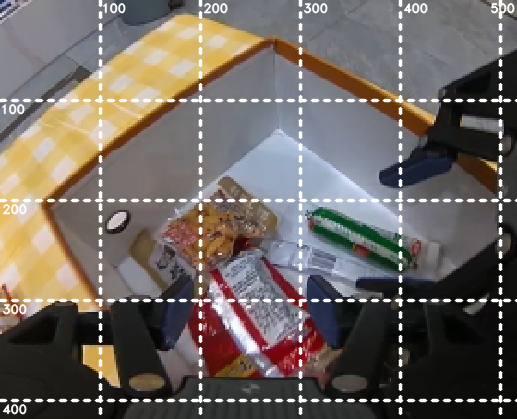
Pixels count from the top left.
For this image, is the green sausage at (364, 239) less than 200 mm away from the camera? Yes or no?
No
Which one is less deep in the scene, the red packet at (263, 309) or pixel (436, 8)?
red packet at (263, 309)
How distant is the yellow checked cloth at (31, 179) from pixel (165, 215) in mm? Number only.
190
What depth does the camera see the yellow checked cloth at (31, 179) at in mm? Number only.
332
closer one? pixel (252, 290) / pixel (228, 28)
pixel (252, 290)
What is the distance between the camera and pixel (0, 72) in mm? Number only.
988
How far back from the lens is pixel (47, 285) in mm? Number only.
270
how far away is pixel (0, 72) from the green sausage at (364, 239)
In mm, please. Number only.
1428
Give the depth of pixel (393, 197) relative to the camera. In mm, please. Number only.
274
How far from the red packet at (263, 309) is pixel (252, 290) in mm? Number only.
15
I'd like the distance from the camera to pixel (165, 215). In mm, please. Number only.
287
